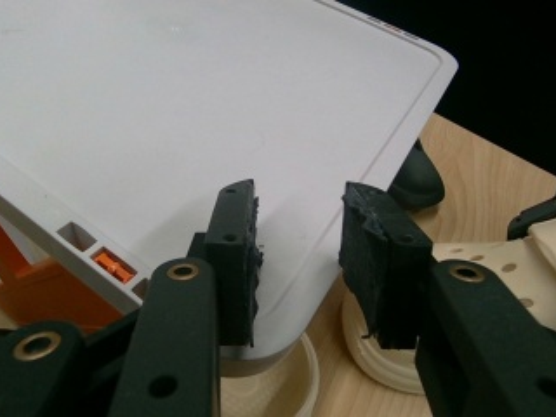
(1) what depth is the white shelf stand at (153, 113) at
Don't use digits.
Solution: Fifteen centimetres.
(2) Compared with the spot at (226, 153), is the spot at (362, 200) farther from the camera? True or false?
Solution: False.
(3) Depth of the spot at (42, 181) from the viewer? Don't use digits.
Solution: Twelve centimetres.
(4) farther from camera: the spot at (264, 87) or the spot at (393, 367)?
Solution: The spot at (393, 367).
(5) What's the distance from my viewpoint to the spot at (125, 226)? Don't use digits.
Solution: Eleven centimetres.
